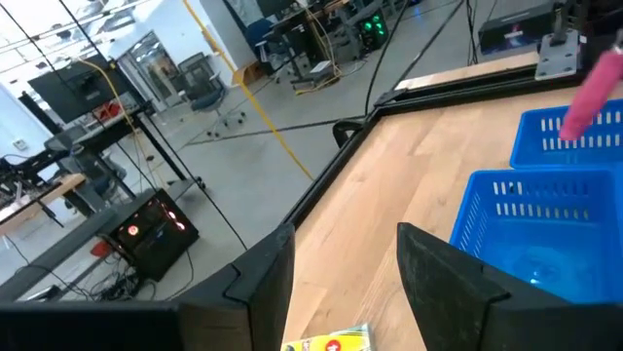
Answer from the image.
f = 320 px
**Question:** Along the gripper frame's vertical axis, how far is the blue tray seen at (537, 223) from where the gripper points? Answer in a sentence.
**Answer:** The gripper's vertical error to the blue tray seen at (537, 223), expressed in its own frame, is 3.6 in down.

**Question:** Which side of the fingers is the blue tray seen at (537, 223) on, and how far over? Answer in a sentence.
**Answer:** Laterally, the blue tray seen at (537, 223) lies away from the gripper tips by 8.3 in right.

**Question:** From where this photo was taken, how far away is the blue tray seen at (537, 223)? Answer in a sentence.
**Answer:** From the viewpoint of this photo, the blue tray seen at (537, 223) is 12.2 in away.

